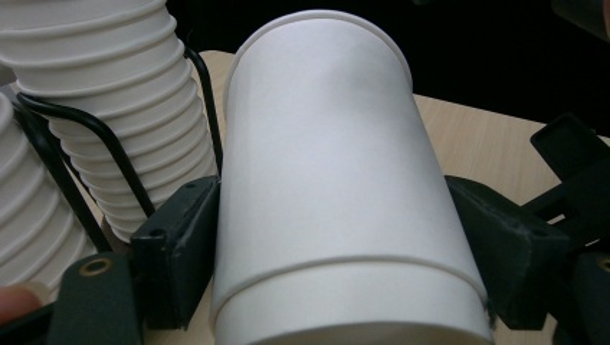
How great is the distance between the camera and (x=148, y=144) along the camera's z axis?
0.575 feet

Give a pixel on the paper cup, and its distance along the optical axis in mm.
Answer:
[338, 209], 63 mm

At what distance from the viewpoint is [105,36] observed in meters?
0.142

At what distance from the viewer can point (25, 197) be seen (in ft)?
0.420

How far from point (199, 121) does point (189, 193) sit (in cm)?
13.0

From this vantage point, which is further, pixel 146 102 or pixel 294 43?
pixel 146 102

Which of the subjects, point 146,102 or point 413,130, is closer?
point 413,130

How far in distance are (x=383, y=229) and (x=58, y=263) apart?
16.0 cm

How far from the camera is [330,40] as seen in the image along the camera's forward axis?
94 mm

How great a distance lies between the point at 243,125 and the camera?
0.291 ft

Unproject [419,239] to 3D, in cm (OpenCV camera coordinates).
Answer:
(2.3, 1.3, 6.2)

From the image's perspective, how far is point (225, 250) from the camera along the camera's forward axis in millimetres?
71

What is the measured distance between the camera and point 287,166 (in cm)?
7.2

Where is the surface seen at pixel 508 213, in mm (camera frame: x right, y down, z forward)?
(47, 9, 72)

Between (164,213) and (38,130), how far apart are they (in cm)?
10.7

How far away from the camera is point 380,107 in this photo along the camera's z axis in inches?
3.30

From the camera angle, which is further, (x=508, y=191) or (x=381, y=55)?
(x=508, y=191)

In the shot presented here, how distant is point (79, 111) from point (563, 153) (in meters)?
0.210
